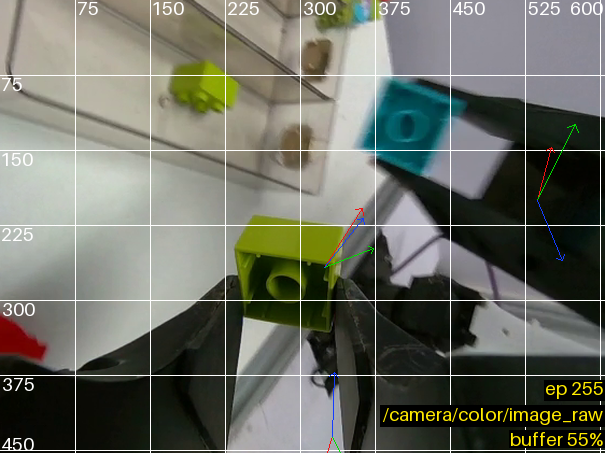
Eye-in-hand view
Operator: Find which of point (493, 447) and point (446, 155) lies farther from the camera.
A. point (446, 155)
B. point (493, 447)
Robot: A.
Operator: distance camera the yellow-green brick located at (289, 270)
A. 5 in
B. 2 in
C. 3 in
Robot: A.
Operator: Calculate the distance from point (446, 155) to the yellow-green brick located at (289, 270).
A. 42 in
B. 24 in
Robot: B.
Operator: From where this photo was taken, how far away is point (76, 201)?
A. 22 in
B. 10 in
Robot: B.
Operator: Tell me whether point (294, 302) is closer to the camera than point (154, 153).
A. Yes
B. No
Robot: A.
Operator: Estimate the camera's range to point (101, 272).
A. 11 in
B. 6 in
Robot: A.
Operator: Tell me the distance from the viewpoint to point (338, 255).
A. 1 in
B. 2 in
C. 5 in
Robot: C.
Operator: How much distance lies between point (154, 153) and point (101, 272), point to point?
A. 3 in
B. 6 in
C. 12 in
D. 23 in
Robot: A.
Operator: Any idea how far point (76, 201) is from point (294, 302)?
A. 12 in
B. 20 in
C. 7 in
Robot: C.
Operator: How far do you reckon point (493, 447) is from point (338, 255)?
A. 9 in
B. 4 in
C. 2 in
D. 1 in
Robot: B.
